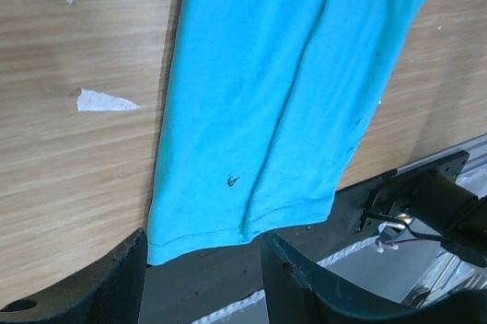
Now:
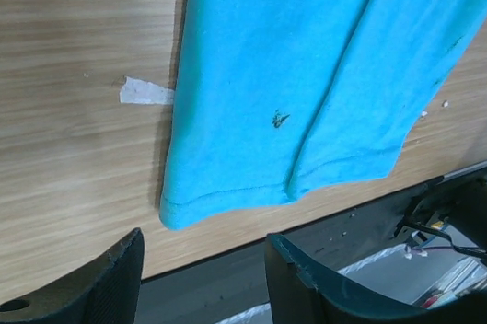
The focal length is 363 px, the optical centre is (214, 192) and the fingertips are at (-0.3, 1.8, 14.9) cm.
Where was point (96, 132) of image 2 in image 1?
[60, 136]
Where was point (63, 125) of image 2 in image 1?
[31, 131]
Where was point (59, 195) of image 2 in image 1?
[33, 193]
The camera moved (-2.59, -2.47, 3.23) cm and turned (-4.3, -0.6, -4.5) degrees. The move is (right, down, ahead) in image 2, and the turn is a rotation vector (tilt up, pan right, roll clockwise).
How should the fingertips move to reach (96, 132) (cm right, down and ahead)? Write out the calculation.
Match in image 1: (60, 136)
Lens distortion: small
With the camera's turn undone = (60, 136) rotated by (4.3, 0.6, 4.5) degrees = (68, 96)
Disparity in y = 96 − 132 = -36 px
Pixels from centre = 96 − 192 = -96 px
Depth = (focal length × move down − pixels from centre × move ahead) ÷ disparity = (363 × (-2.47) − (-96) × 3.23) ÷ (-36) = (-896.61 − (-310.08)) ÷ (-36) = -586.53 ÷ (-36) = 16.3 cm
Right of the camera = (x − centre x) × depth ÷ focal length = (96 − 214) × 16.3 ÷ 363 = -5.3 cm
Down from the camera = (y − centre y) × depth ÷ focal length = (132 − 192) × 16.3 ÷ 363 = -2.7 cm
From the fingertips = (right, down, depth) − fingertips = (-5.3, -2.7, 16.3) − (-0.3, 1.8, 14.9) = (-5.0, -4.5, 1.4) cm
If I closed now, would that point be between the fingertips? no
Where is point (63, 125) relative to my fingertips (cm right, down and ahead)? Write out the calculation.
Match in image 1: (31, 131)
Lens distortion: small
With the camera's turn undone = (31, 131) rotated by (4.3, 0.6, 4.5) degrees = (39, 89)
Disparity in y = 89 − 125 = -36 px
Pixels from centre = 89 − 192 = -103 px
Depth = (focal length × move down − pixels from centre × move ahead) ÷ disparity = (363 × (-2.47) − (-103) × 3.23) ÷ (-36) = (-896.61 − (-332.69)) ÷ (-36) = -563.92 ÷ (-36) = 15.7 cm
Right of the camera = (x − centre x) × depth ÷ focal length = (63 − 214) × 15.7 ÷ 363 = -6.5 cm
Down from the camera = (y − centre y) × depth ÷ focal length = (125 − 192) × 15.7 ÷ 363 = -2.9 cm
From the fingertips = (right, down, depth) − fingertips = (-6.5, -2.9, 15.7) − (-0.3, 1.8, 14.9) = (-6.2, -4.7, 0.8) cm
If I closed now, would that point be between the fingertips? no
